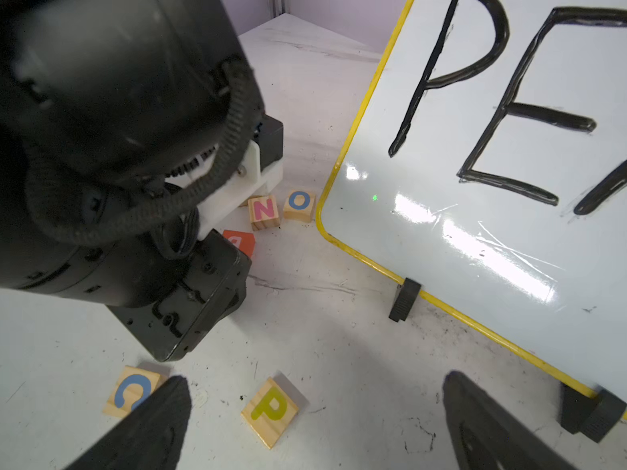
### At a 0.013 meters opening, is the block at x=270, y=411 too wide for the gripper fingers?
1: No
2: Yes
2

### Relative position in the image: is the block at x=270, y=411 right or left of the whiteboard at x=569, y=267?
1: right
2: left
2

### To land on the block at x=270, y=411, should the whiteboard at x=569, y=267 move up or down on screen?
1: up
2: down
2

